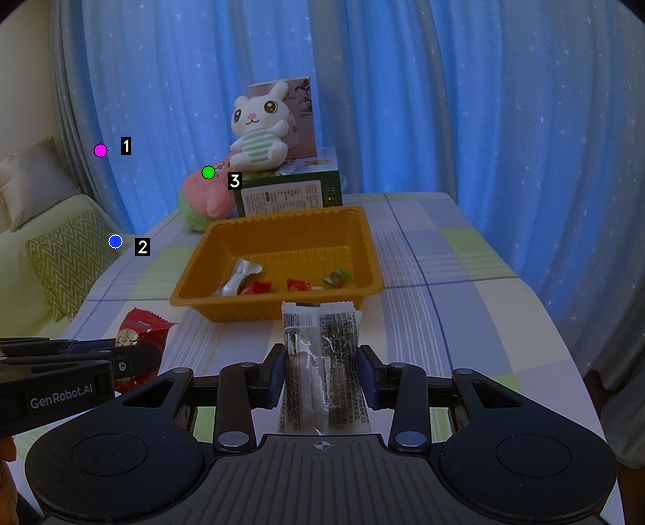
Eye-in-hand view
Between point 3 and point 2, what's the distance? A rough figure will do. 90 cm or so.
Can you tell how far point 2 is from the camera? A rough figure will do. I'd say 117 cm.
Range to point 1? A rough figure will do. Close to 105 cm.
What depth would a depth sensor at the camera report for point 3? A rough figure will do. I'd say 63 cm.
